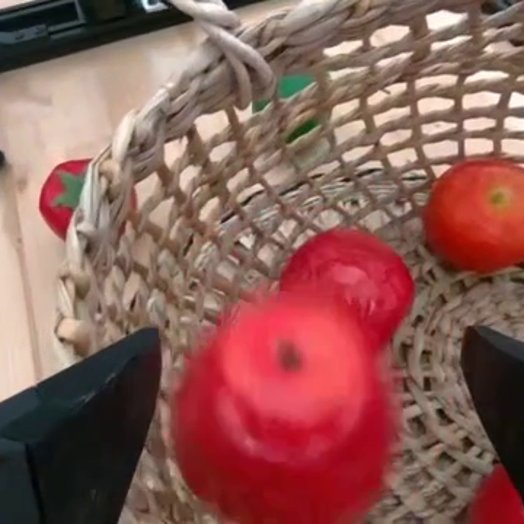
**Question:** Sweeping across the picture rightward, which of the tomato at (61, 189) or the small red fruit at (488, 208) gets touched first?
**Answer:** the tomato

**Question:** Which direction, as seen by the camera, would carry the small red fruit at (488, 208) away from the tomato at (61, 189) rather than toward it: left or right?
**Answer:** right

